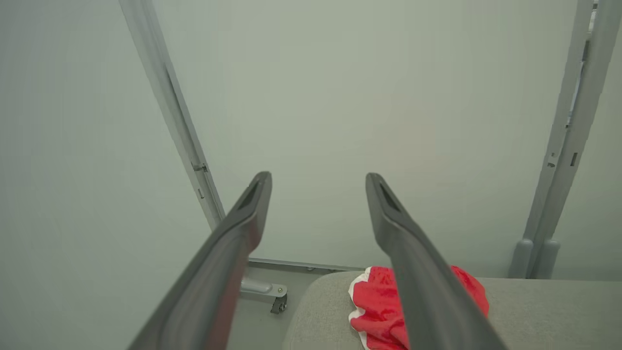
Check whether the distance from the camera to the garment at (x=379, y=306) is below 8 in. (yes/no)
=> No.
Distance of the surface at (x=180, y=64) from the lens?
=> ~25.9 in.
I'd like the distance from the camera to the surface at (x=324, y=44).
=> ~21.5 in.
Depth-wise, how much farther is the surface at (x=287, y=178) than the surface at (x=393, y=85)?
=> ~7.5 in.
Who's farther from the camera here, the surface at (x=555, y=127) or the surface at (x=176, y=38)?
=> The surface at (x=176, y=38).
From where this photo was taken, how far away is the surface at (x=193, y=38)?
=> ~24.3 in.
